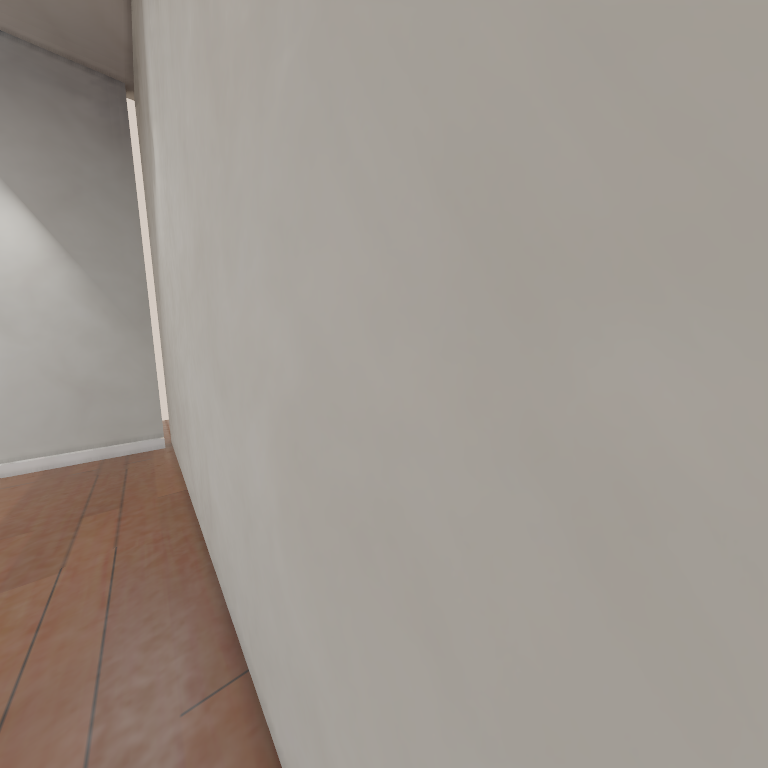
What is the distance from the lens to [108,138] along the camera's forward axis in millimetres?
2038

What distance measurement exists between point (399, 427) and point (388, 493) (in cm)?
5.2

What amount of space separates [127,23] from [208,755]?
128.26 inches

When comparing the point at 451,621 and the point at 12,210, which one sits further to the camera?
the point at 12,210

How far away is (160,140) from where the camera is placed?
43.43 inches

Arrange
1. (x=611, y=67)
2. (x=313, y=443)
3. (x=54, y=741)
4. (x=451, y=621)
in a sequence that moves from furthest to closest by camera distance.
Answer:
1. (x=54, y=741)
2. (x=313, y=443)
3. (x=451, y=621)
4. (x=611, y=67)

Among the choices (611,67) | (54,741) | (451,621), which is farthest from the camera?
(54,741)

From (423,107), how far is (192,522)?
1.606 m

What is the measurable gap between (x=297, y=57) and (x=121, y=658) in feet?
3.921

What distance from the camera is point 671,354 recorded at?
8.9 cm

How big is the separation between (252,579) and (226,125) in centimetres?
77.1

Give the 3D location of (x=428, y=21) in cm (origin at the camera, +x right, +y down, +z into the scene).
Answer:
(2.2, -18.2, 14.5)

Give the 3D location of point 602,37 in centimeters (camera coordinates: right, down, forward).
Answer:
(7.2, -11.4, 9.5)

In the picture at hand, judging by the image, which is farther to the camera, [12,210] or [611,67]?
[12,210]

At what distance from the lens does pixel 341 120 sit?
0.208m

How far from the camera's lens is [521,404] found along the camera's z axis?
126 mm

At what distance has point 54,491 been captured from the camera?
160.8 centimetres

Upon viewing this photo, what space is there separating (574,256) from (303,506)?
0.331 m

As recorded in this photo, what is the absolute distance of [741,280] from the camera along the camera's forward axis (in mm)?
78

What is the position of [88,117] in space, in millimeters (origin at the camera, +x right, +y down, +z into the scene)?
(-2010, -1813, 1970)

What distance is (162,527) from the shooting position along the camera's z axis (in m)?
1.244

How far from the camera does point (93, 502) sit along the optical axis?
1.474 metres

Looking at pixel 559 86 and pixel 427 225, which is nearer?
pixel 559 86
